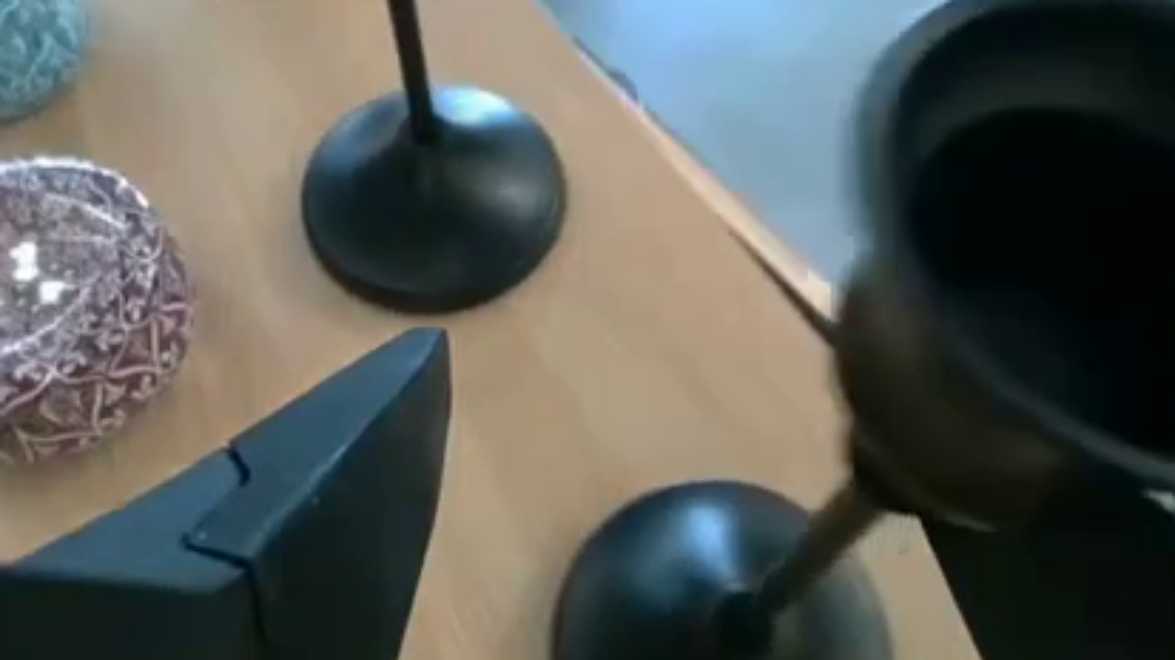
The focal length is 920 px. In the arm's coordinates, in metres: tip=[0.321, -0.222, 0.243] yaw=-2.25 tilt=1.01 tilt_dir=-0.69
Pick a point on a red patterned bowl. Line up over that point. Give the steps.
Red patterned bowl: pixel (15, 311)
Where the gripper would land: (641, 578)
Gap right in the picture ≈ -0.124 m
Gap up in the picture ≈ 0.040 m
Picture right, in the arm's axes = (cos(yaw), sin(yaw)) = (cos(-2.25), sin(-2.25)) = (-0.628, -0.778)
Picture up, in the arm's axes = (-sin(yaw), cos(yaw)) = (0.778, -0.628)
Move = gap right × picture right + gap up × picture up = -0.124 × (-0.628, -0.778) + 0.040 × (0.778, -0.628) = (0.109, 0.071) m
Target = tip + move = (0.321, -0.222) + (0.109, 0.071) = (0.430, -0.151) m
Distance to move = √(0.109² + 0.071²) = 0.130 m
Already lined up (within 0.02 m)? 0.130 ≥ 0.02, so no
